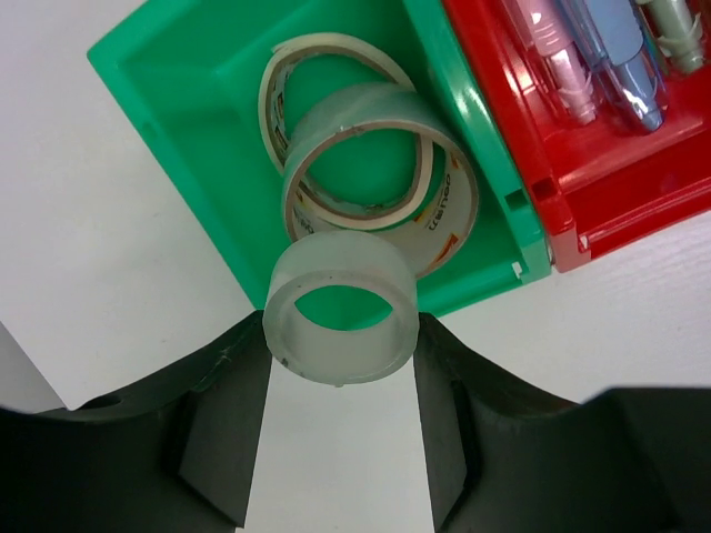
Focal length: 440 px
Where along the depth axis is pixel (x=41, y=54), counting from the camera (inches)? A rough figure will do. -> Approximately 9in.
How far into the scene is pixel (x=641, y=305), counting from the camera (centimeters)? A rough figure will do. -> I'd estimate 23cm.
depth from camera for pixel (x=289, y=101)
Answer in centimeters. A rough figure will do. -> Looks like 22cm.
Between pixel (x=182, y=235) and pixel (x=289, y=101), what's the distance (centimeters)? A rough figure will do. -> About 11cm, straight-line.
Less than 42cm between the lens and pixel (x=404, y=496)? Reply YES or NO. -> YES
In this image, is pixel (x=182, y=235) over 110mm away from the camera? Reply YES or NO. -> YES
